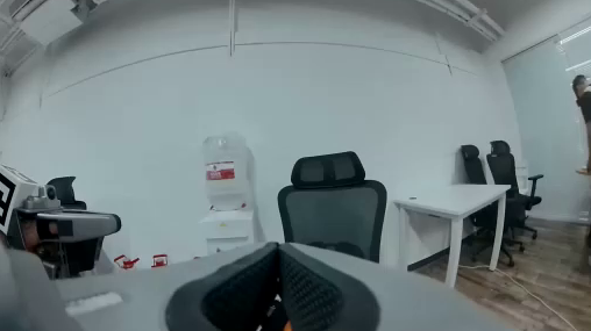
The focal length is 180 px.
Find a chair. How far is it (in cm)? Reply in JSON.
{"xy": [333, 207], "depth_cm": 80.5}
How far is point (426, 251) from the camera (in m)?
1.277
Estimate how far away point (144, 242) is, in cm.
112.9
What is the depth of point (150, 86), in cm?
126.1
